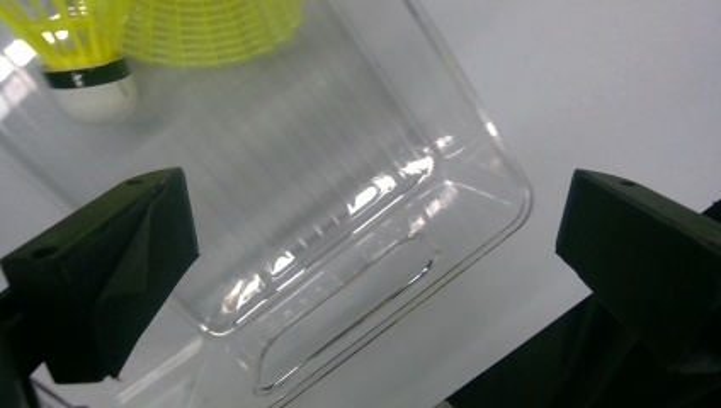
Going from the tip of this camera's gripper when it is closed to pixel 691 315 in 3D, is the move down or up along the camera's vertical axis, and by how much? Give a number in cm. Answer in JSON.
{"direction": "down", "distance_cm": 2.3}

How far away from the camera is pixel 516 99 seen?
0.190 m

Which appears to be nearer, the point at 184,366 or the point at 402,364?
the point at 184,366

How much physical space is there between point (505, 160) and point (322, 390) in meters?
0.168

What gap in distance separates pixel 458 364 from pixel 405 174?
128 mm

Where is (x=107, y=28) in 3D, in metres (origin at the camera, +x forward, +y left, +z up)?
(0.127, 0.088, 0.061)

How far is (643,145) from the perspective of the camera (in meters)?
0.210

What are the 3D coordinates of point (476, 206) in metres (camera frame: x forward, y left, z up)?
(0.202, -0.064, -0.001)

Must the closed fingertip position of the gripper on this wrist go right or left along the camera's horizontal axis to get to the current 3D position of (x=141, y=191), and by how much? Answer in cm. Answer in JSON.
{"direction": "left", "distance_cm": 4.8}

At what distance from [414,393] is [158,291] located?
0.653 ft

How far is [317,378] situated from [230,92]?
0.533 feet

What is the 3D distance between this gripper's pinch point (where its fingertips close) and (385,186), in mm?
82

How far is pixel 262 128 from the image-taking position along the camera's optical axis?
172 mm

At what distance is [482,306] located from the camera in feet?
0.725

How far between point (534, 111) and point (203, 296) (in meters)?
0.197

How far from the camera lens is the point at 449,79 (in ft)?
0.592

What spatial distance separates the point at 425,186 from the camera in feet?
0.636

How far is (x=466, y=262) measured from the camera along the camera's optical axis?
0.211m

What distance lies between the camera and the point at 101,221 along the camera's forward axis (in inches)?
2.37

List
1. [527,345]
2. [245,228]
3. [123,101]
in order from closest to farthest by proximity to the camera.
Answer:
[123,101]
[245,228]
[527,345]

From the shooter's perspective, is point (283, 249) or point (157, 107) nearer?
point (157, 107)

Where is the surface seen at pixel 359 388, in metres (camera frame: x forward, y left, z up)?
(0.222, 0.001, -0.111)

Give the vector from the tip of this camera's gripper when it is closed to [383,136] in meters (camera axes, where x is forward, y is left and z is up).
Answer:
(0.075, -0.006, 0.029)

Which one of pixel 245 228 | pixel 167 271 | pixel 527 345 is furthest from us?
pixel 527 345

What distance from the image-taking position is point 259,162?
17.5 cm

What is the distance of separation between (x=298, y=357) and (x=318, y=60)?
159 millimetres
